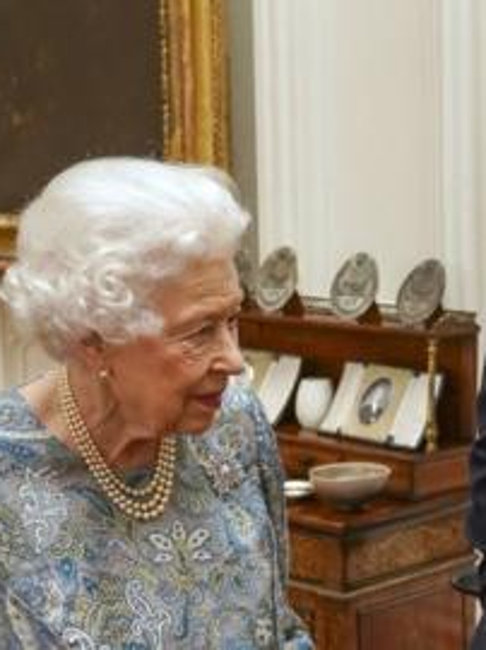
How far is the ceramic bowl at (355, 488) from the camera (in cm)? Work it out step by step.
Opposite edges: (308, 477), (390, 477)
Actual size ≈ 21.7 cm
Apparent size = 390 - 308 = 82 px
Focal length ≈ 1490 px
Depth = focal length * actual size / apparent size = 1490 * 21.7 / 82 = 394.3 cm
